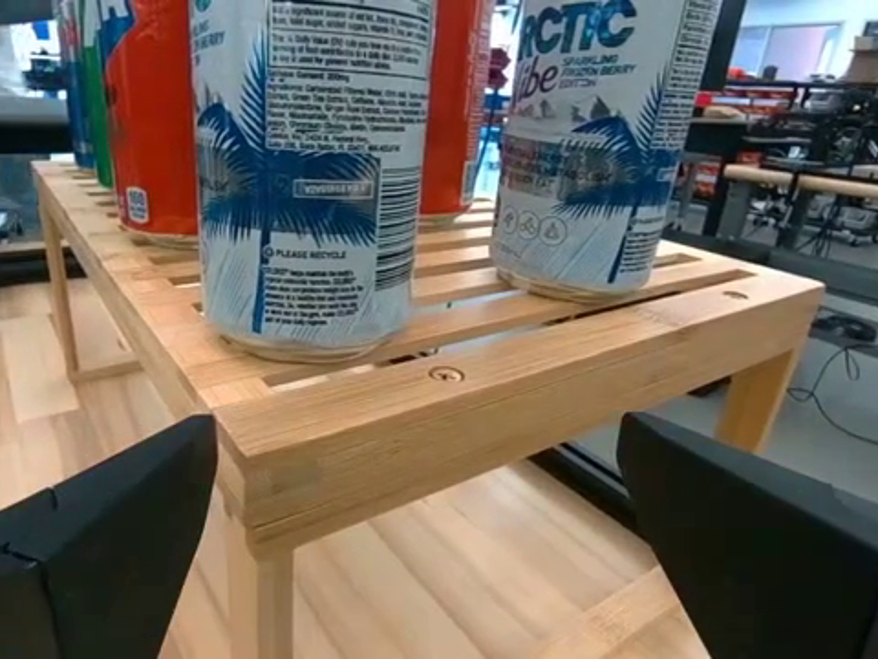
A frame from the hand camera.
Query: Is it an upward or downward move in the gripper's image to point at the orange can at [147, 66]?
Result: up
Query: How far does the TCP still need to travel forward to reach the level of the orange can at [147, 66]? Report lengths in millimeters.
Result: around 125 mm
Query: Must the jaws be moved left so they line up with the orange can at [147, 66]?
Result: yes
